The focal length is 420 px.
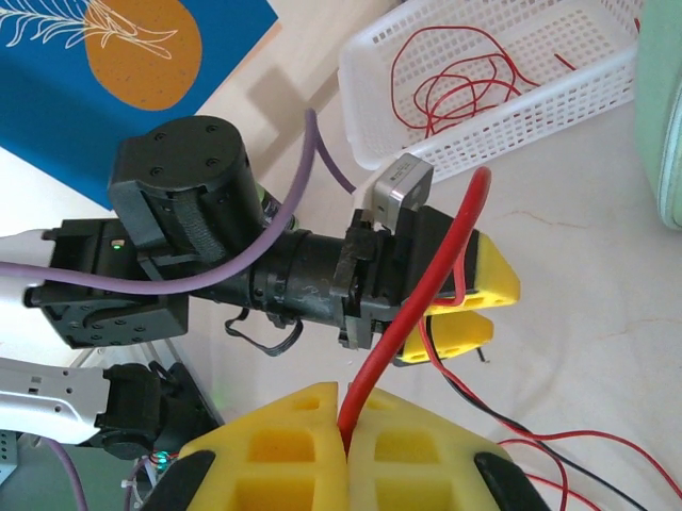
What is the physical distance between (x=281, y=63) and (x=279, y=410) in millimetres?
738

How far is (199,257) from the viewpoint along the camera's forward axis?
8.93 inches

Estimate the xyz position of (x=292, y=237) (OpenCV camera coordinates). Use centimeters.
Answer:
(-2.8, -1.0, 24.9)

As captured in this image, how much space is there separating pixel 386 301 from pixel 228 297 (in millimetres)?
105

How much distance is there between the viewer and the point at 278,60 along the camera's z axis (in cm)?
71.0

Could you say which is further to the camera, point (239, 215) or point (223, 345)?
point (223, 345)

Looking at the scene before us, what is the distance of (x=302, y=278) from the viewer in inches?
9.35

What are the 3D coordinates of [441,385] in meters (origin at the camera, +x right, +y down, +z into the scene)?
(0.100, 0.127, 0.407)

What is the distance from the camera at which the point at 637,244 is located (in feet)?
1.237

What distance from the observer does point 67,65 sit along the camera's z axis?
54.1 centimetres

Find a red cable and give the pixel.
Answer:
(448, 257)

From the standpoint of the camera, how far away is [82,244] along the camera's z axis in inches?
10.06

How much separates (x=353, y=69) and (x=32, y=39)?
0.399 meters

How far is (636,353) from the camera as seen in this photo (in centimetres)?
34.0

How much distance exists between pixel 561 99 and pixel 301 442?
432 mm

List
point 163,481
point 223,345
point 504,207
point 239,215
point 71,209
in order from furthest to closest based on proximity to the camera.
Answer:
1. point 71,209
2. point 223,345
3. point 504,207
4. point 239,215
5. point 163,481

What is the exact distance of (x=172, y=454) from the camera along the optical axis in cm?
49.6

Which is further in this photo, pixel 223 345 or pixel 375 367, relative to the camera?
pixel 223 345
